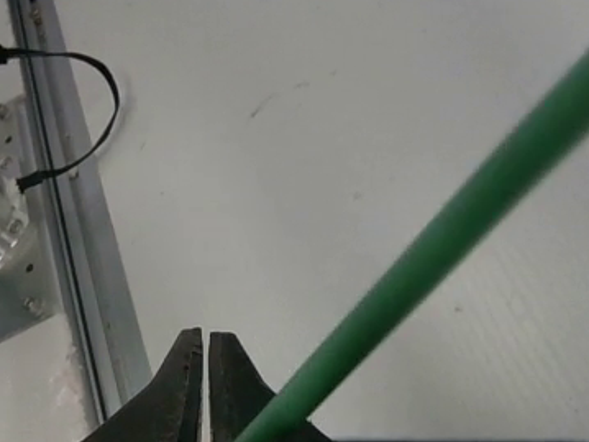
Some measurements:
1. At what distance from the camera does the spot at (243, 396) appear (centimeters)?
It's roughly 10.1 centimeters from the lens.
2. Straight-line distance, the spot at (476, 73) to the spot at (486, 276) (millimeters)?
About 128 millimeters.
